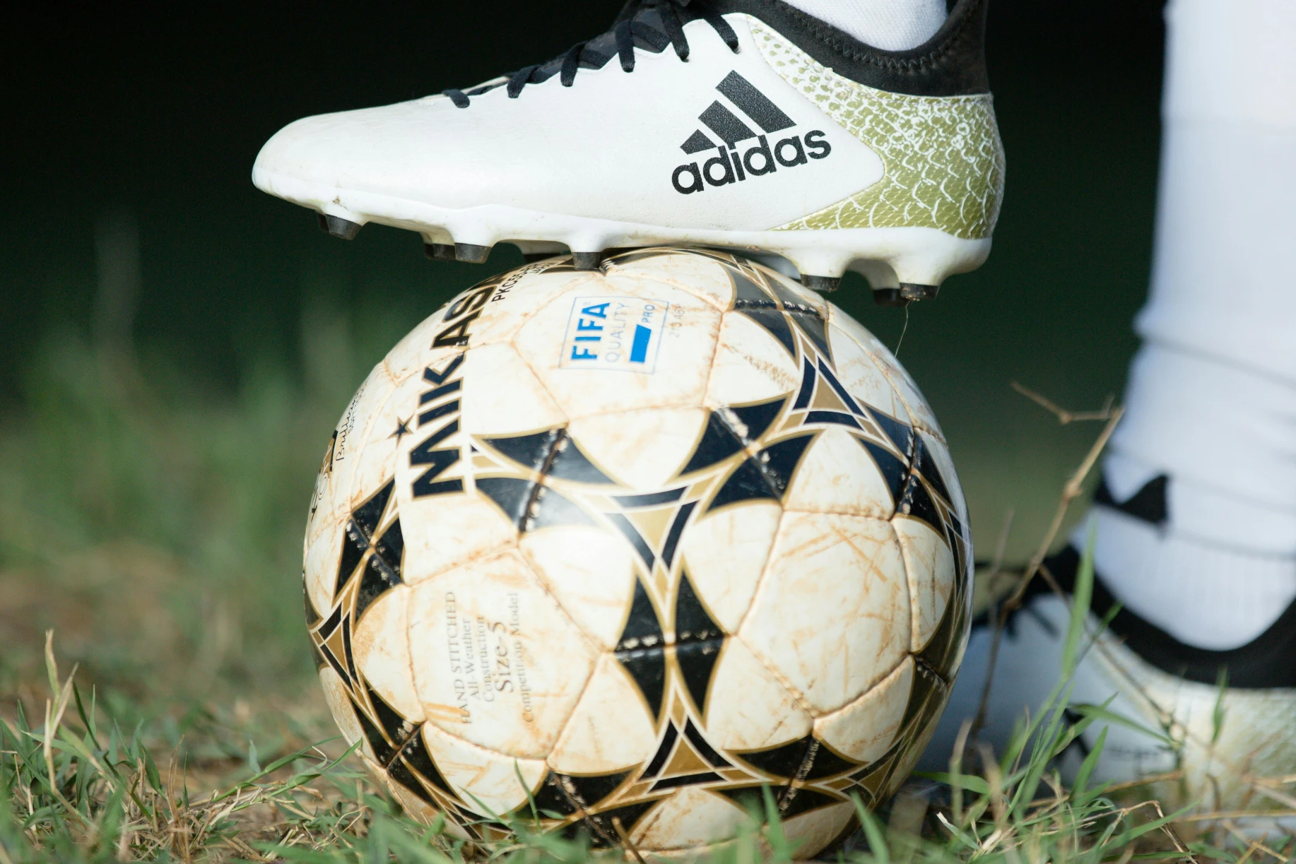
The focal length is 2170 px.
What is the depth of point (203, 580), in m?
1.072
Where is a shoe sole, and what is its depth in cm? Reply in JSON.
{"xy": [586, 239], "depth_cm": 74.2}
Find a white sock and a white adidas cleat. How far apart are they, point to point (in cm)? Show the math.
White sock: pixel (1281, 224), depth ≈ 80.8 cm
White adidas cleat: pixel (685, 145), depth ≈ 74.5 cm
Difference across the image ≈ 22.0 cm
Depth difference = 80.8 − 74.5 = 6.3 cm
Distance = √(difference across the image² + depth difference²) = √(22.0² + 6.3²) = 22.9 cm
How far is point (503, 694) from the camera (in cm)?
67.6
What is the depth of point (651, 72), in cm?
75.2
